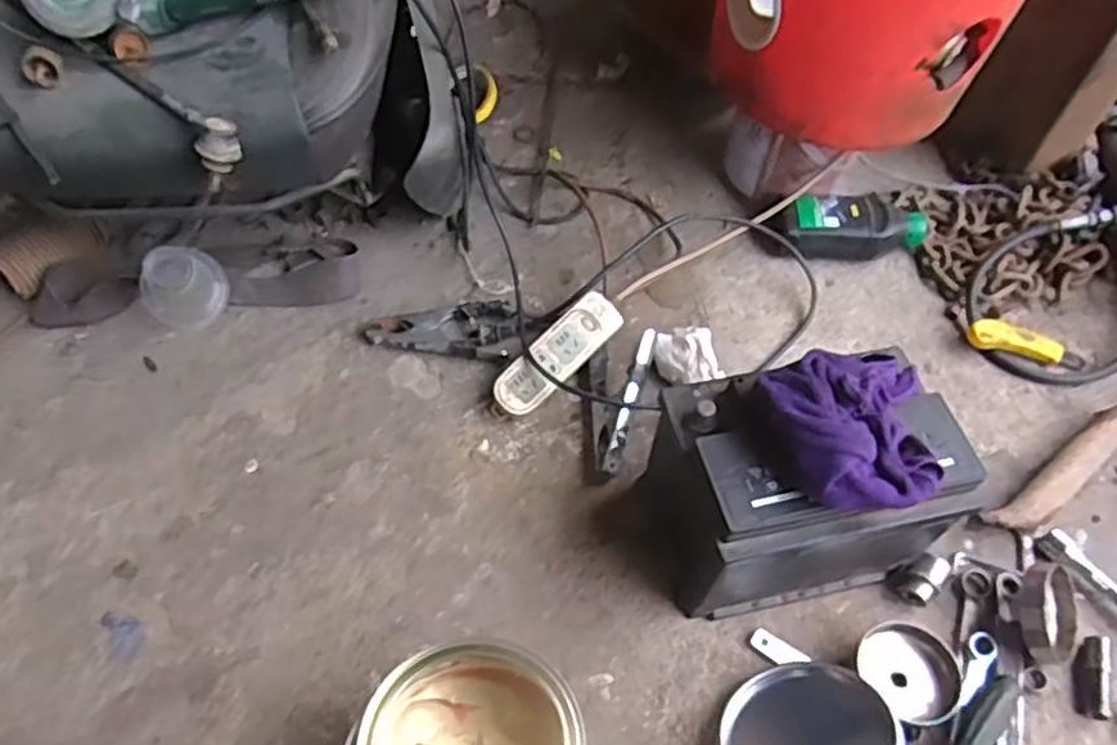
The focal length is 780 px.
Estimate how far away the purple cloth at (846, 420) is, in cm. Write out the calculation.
Opposite edges: (750, 392), (922, 392)
Physical size ≈ 13.5 cm
Size in the image = 922 - 750 = 172 px
Depth = focal length * physical size / size in the image = 780 * 13.5 / 172 = 61.2 cm
